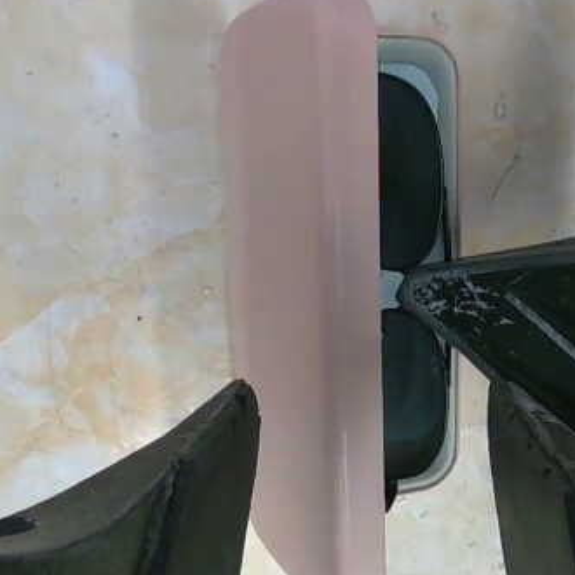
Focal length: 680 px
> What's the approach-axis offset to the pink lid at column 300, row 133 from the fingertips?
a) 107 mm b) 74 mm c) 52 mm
c
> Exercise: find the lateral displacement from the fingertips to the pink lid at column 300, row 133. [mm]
Left 17 mm
